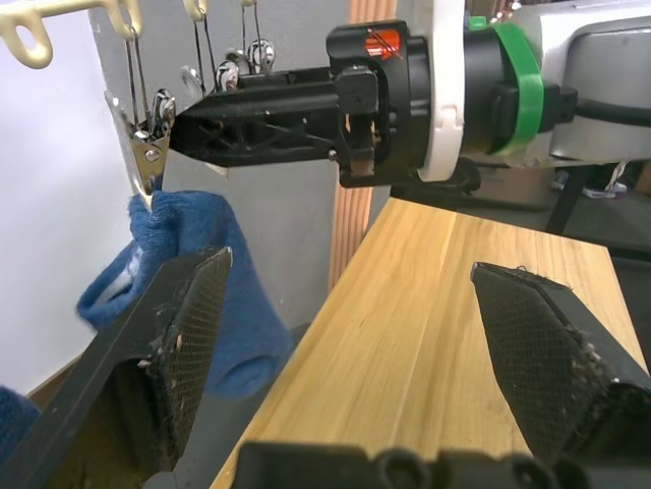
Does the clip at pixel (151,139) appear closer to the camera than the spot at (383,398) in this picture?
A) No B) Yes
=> B)
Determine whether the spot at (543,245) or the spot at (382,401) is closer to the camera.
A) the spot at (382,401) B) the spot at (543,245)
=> A)
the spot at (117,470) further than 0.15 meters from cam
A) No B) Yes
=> A)
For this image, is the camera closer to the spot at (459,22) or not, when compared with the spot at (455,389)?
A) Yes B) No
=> A)
